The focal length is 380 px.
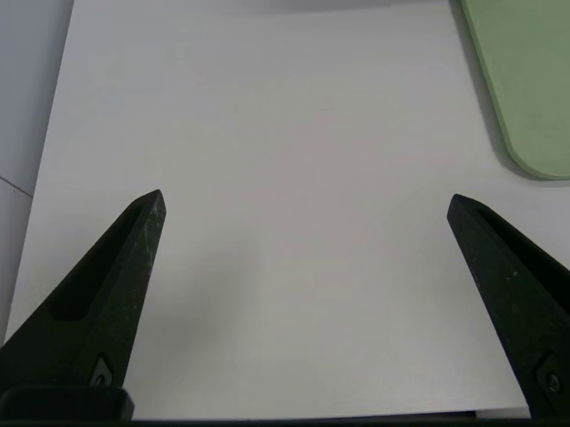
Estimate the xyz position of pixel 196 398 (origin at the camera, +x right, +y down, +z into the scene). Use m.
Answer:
(-0.064, 0.133, 0.271)

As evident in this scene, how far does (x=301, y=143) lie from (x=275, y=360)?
0.609ft

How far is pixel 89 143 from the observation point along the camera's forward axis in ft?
1.16

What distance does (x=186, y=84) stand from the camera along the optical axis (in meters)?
0.38

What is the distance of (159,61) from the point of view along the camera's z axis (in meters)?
0.39

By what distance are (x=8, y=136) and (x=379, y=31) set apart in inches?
14.57

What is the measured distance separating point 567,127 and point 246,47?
31.1cm

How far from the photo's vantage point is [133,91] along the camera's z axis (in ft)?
1.23

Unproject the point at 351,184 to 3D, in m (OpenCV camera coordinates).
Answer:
(0.057, -0.025, 0.331)

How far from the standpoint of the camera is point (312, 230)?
31.7 cm

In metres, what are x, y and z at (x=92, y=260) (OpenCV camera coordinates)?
(-0.045, 0.011, 0.088)

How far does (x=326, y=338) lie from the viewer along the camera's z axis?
28.5 cm

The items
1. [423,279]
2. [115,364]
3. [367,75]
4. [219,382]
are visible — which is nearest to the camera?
[115,364]

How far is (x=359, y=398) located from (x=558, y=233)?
207mm

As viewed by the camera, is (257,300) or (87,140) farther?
(87,140)

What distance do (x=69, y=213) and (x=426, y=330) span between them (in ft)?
1.01

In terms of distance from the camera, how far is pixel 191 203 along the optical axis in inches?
12.93

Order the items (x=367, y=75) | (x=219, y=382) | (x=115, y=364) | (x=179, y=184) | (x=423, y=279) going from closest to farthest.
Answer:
(x=115, y=364) → (x=219, y=382) → (x=423, y=279) → (x=179, y=184) → (x=367, y=75)

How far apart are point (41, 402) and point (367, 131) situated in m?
0.33

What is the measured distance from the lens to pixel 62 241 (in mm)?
318

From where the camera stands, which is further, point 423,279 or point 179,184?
point 179,184

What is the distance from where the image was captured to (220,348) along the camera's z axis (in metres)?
0.28
